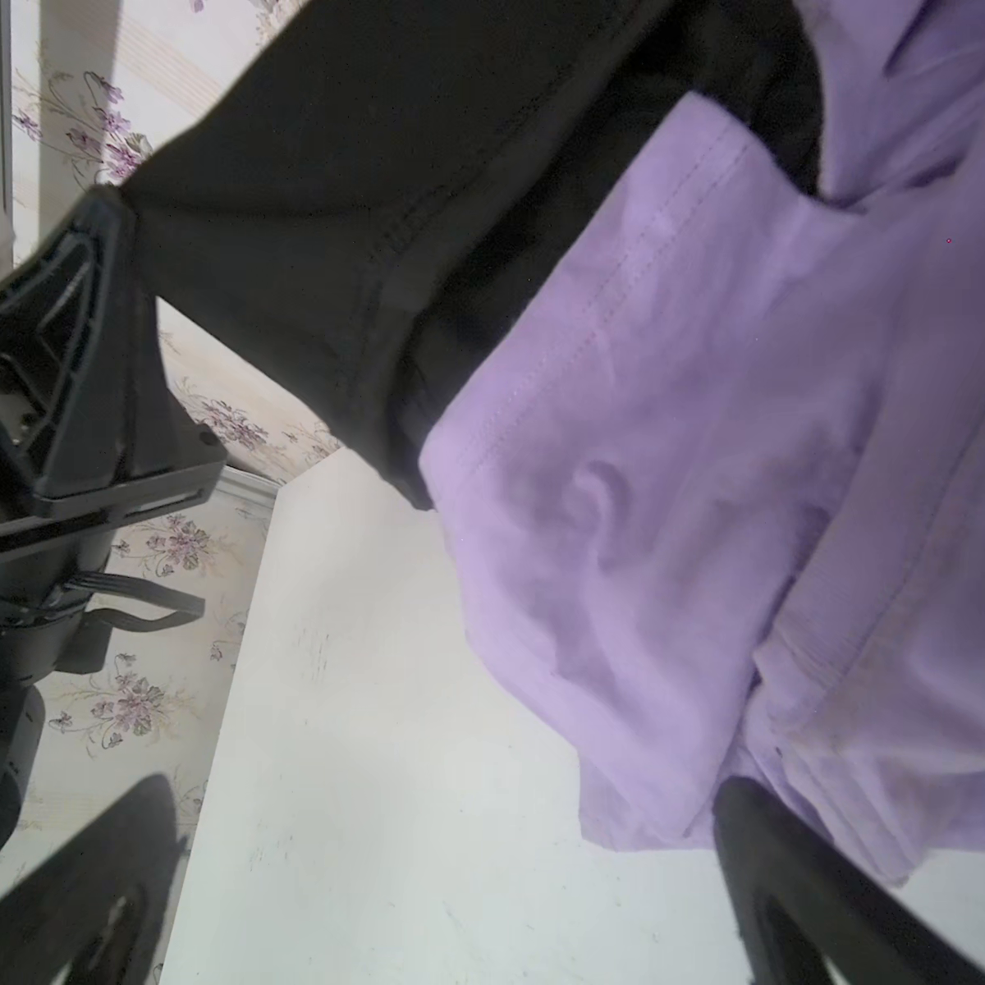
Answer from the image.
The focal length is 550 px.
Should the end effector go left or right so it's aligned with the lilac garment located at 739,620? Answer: Right
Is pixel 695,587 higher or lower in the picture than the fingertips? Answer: Higher
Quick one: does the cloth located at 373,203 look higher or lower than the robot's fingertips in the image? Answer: Higher
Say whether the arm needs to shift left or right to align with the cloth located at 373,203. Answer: Left
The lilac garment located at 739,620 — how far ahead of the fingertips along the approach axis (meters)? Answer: Roughly 0.058 m
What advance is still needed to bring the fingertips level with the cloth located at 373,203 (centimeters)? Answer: Roughly 10.8 cm
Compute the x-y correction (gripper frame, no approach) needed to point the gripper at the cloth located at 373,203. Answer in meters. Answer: Left 0.016 m / up 0.084 m
